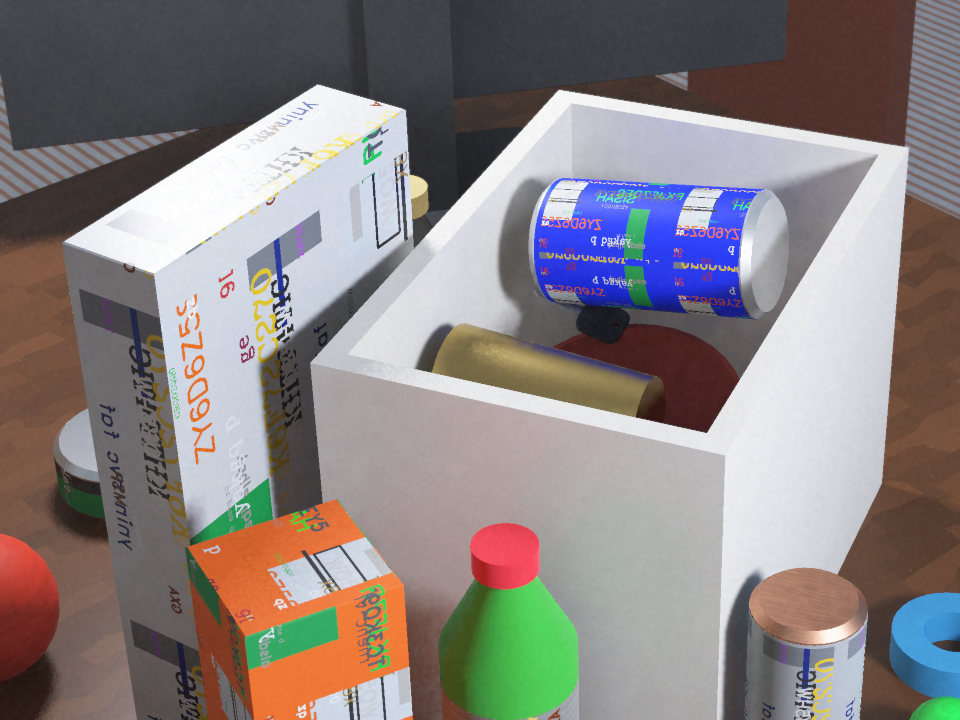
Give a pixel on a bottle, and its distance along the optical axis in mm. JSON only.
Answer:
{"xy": [508, 638], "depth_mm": 962}

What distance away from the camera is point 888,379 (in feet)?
4.09

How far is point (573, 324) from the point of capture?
130.8 centimetres

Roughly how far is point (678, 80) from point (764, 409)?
2890mm

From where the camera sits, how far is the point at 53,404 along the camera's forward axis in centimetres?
139.1

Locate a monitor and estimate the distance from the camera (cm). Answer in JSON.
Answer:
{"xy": [353, 50], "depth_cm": 151.3}

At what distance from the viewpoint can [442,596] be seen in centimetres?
105.9

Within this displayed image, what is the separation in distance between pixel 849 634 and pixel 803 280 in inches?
7.07

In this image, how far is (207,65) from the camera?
1.50 m

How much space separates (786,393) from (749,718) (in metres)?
0.15

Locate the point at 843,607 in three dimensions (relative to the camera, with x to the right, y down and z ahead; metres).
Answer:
(0.163, 0.111, 0.991)

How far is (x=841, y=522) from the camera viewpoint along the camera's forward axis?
1.21 metres

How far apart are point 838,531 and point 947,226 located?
0.41 meters

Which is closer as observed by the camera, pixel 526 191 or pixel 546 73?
pixel 526 191

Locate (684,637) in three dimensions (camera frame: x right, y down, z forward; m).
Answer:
(0.093, 0.126, 1.009)

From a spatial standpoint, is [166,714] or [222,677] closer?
[222,677]

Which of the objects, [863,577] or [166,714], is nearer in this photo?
[166,714]

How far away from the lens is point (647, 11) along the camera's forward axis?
5.055 ft

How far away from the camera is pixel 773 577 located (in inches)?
39.79
